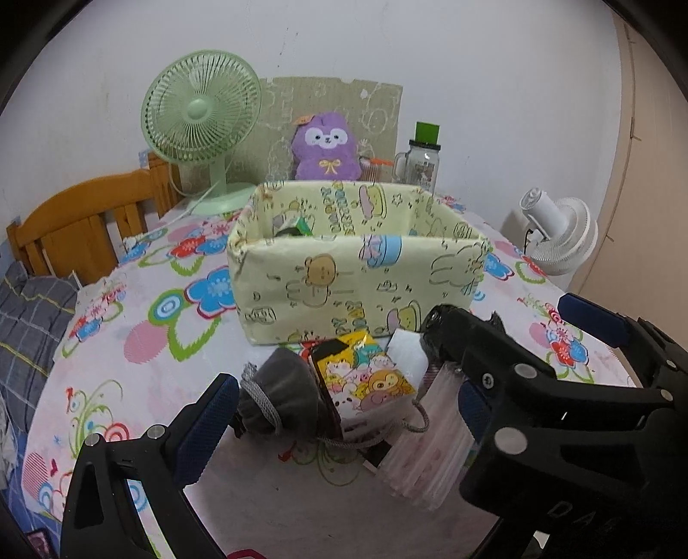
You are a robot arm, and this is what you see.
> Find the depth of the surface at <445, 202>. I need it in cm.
58.0 cm
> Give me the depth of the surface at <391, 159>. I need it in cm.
60.9 cm
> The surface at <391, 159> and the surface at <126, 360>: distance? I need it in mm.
682 mm
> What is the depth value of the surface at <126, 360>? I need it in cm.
18.1 cm
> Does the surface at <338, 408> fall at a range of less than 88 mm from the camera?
No
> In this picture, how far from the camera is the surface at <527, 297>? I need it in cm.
29.8 cm
